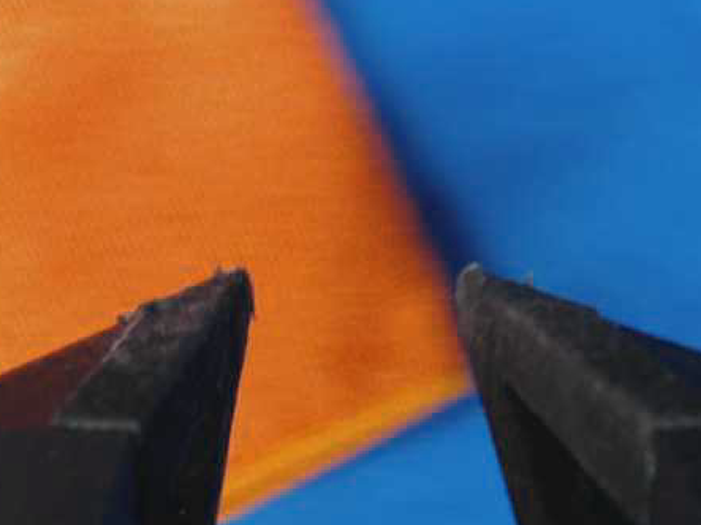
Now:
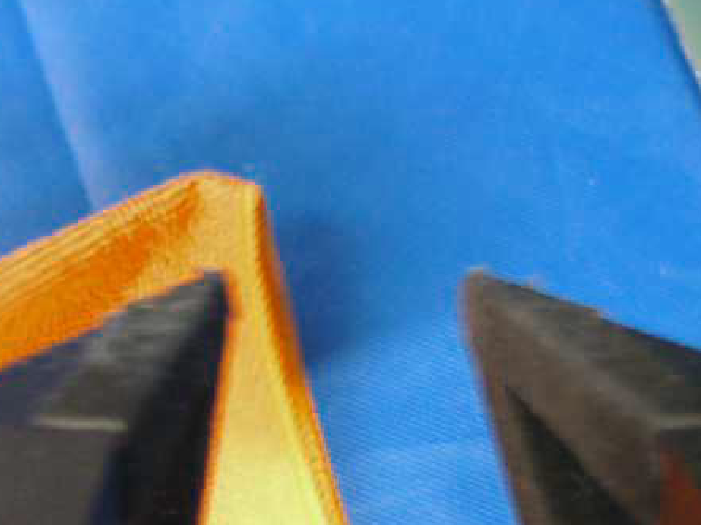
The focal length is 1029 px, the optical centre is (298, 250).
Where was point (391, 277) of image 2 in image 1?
out of view
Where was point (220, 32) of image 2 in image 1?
out of view
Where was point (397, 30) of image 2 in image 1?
out of view
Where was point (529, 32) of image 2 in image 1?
out of view
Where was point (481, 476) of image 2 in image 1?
out of view
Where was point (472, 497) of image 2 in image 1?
out of view
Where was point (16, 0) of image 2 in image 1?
out of view
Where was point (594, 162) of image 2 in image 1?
out of view
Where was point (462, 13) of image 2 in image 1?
out of view
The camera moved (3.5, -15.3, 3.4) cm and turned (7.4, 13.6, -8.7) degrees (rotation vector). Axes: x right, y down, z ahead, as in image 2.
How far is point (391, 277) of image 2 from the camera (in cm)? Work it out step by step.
Same point in image 1: out of view, so can't triangulate
Depth by eye ≈ 26.5 cm
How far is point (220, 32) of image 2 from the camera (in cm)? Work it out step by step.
Same point in image 1: out of view, so can't triangulate
Depth by eye ≈ 27.7 cm
